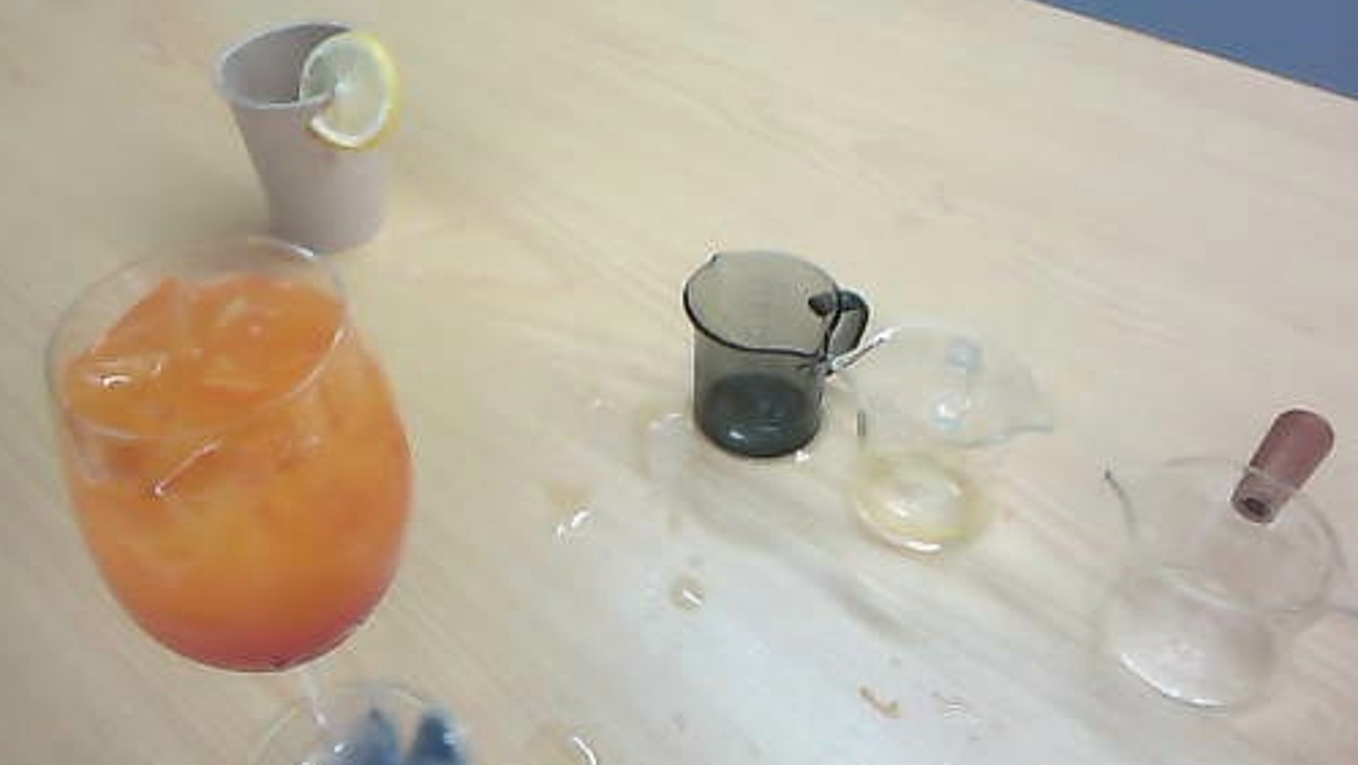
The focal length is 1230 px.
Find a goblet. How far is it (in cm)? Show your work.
Pixel: (240, 480)
Edges: (123, 604), (408, 461)
Size in pixels = sqrt((408 - 123)**2 + (604 - 461)**2) = 319 px
Physical size ~ 6.9 cm
Depth = focal length * physical size / size in pixels = 1230 * 6.9 / 319 = 26.6 cm
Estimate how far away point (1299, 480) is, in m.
0.41
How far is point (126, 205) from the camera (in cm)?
65.4
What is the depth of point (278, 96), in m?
0.60
